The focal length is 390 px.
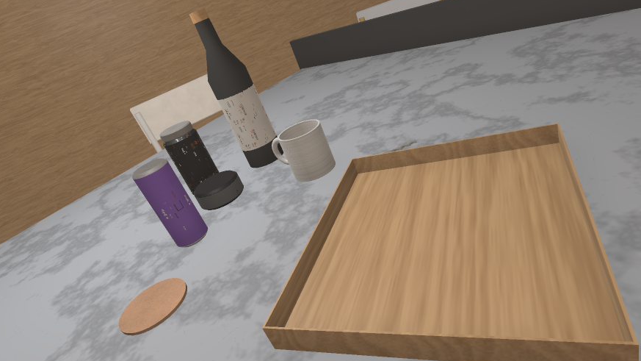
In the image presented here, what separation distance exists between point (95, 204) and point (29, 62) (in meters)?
1.926

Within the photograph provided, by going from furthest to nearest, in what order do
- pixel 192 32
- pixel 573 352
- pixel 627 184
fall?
1. pixel 192 32
2. pixel 627 184
3. pixel 573 352

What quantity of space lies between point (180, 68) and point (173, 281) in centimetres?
243.6

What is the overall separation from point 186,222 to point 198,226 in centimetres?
2.1

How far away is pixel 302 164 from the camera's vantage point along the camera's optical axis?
0.637m

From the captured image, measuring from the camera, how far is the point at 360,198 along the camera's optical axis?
0.539 meters

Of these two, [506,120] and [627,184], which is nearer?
[627,184]

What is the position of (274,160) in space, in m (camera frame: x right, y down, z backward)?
(-0.093, -0.040, -0.788)

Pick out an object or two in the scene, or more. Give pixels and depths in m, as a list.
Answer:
- coaster [153,306]: 0.492 m
- tray [459,261]: 0.373 m
- can [170,202]: 0.569 m
- mug [305,150]: 0.625 m

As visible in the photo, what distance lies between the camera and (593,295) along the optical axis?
0.295 metres

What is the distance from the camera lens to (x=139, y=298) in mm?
519

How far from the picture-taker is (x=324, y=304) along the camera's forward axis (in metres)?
0.389

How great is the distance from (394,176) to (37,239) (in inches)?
33.13

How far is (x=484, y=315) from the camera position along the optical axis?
0.314 meters

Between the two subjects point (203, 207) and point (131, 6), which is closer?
point (203, 207)

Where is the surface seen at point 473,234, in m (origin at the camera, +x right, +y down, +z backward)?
(0.156, 0.055, -0.397)

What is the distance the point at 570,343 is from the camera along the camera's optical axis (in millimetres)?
246

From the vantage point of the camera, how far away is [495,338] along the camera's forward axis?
0.871 ft
